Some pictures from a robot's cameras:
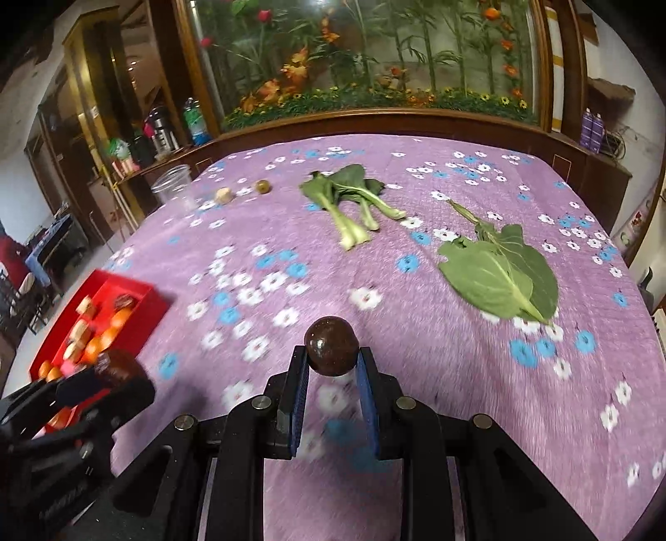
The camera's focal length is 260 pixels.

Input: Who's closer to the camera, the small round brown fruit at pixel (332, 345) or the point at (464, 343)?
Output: It looks like the small round brown fruit at pixel (332, 345) is nearer.
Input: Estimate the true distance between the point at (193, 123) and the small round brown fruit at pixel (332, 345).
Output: I'd say 1601 millimetres.
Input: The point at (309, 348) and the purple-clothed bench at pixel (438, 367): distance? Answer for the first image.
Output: My estimate is 98 millimetres.
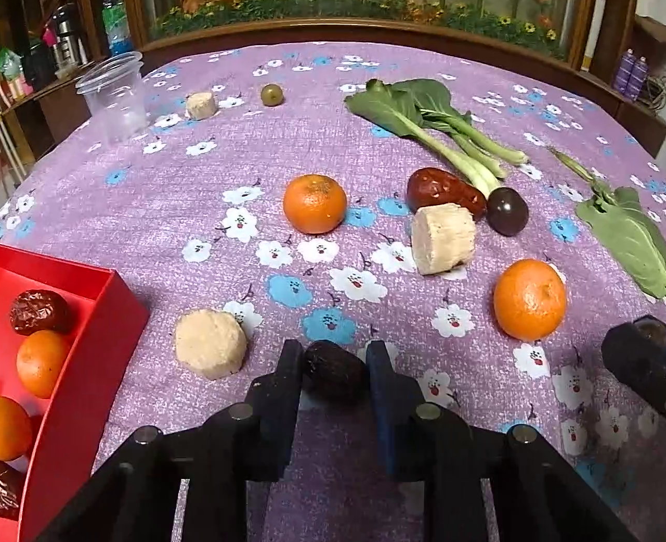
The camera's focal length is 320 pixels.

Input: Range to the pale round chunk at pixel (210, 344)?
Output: Around 114 millimetres.
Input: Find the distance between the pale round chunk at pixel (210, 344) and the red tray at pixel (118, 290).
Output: It's about 49 millimetres.
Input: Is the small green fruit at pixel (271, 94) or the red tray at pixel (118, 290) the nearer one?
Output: The red tray is nearer.
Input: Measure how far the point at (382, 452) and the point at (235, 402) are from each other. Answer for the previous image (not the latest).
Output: I get 139 millimetres.
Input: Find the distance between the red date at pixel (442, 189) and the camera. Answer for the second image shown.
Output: The depth is 161 millimetres.
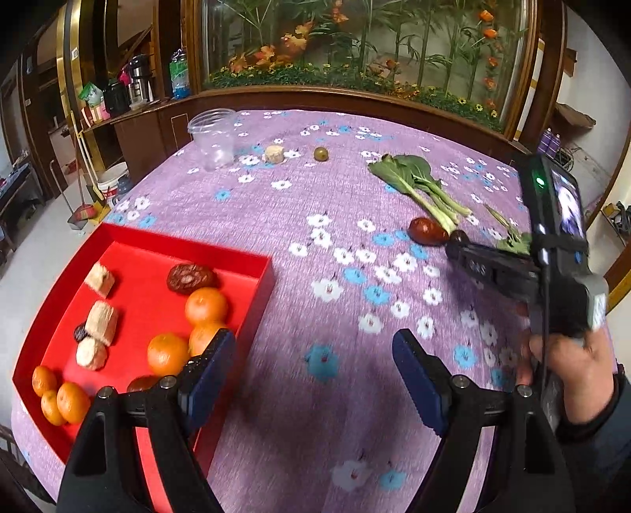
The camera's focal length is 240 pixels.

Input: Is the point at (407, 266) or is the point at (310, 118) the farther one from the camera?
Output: The point at (310, 118).
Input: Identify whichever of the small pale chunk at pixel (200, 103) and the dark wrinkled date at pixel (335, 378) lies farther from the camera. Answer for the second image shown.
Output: the small pale chunk
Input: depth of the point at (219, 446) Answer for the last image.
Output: That's 120 millimetres.
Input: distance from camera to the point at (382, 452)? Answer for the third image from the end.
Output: It's 60 millimetres away.
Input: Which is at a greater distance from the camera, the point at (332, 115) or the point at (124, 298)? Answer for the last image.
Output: The point at (332, 115), I'd say.
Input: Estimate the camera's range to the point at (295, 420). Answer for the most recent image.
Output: I'd estimate 139 millimetres.
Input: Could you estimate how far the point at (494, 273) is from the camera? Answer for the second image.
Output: 155 millimetres, roughly.
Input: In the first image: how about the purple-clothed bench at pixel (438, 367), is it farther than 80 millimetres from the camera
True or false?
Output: True.
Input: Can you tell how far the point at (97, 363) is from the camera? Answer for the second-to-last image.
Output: About 102 millimetres.
